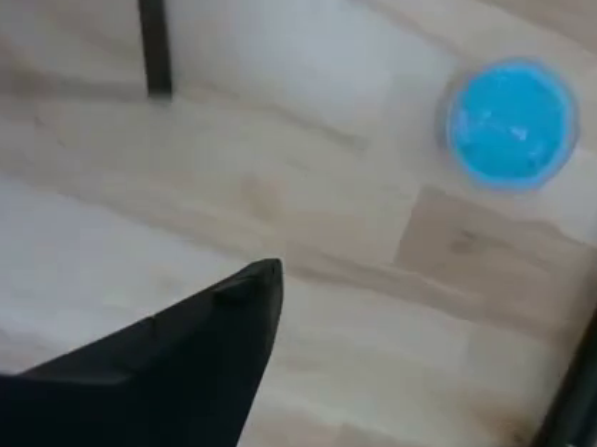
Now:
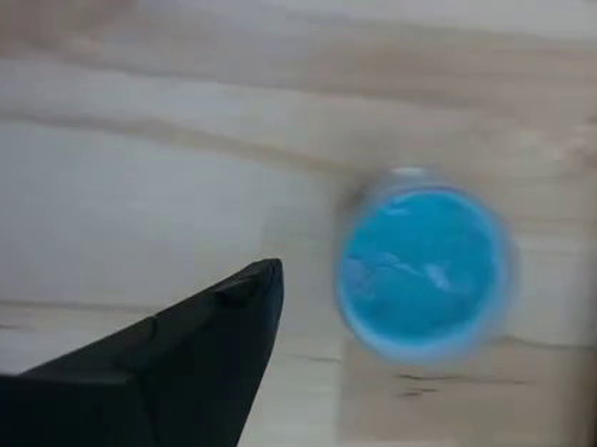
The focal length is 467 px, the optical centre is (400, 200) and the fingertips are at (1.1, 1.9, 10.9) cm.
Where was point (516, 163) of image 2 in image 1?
[591, 89]
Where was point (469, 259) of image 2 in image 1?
[545, 130]
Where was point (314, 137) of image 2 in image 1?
[454, 28]
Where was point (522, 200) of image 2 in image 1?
[587, 118]
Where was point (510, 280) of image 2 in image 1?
[565, 167]
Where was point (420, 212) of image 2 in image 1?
[519, 86]
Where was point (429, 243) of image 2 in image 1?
[519, 111]
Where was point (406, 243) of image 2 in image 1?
[503, 106]
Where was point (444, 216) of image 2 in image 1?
[535, 95]
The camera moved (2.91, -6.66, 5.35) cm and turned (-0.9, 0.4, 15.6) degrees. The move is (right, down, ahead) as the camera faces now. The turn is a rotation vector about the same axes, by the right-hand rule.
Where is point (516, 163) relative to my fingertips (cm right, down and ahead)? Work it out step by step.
Same point in image 1: (591, 89)
Lens distortion: small
Without the rotation = (591, 89) rotated by (0.9, -0.4, -15.6) degrees = (550, 35)
Parallax in y = 35 - 163 = -128 px
Pixels from centre = 35 - 200 = -165 px
Depth = (focal length * move down - pixels from centre * move ahead) / parallax = (467 * (-6.66) - (-165) * 5.35) / (-128) = (-3110.22 - (-882.75)) / (-128) = -2227.47 / (-128) = 17.4 cm
Right of the camera = (x - centre x) * depth / focal length = (516 - 400) * 17.4 / 467 = 4.3 cm
Down from the camera = (y - centre y) * depth / focal length = (163 - 200) * 17.4 / 467 = -1.4 cm
Offset = (right, down, depth) - fingertips = (4.3, -1.4, 17.4) - (1.1, 1.9, 10.9) = (3.2, -3.3, 6.5) cm
Between the fingers? no
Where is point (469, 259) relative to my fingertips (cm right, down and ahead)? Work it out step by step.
Same point in image 1: (545, 130)
Lens distortion: small
Without the rotation = (545, 130) rotated by (0.9, -0.4, -15.6) degrees = (517, 87)
Parallax in y = 87 - 259 = -172 px
Pixels from centre = 87 - 200 = -113 px
Depth = (focal length * move down - pixels from centre * move ahead) / parallax = (467 * (-6.66) - (-113) * 5.35) / (-172) = (-3110.22 - (-604.55)) / (-172) = -2505.67 / (-172) = 14.6 cm
Right of the camera = (x - centre x) * depth / focal length = (469 - 400) * 14.6 / 467 = 2.2 cm
Down from the camera = (y - centre y) * depth / focal length = (259 - 200) * 14.6 / 467 = 1.8 cm
Offset = (right, down, depth) - fingertips = (2.2, 1.8, 14.6) - (1.1, 1.9, 10.9) = (1.1, -0.1, 3.7) cm
Between the fingers? no
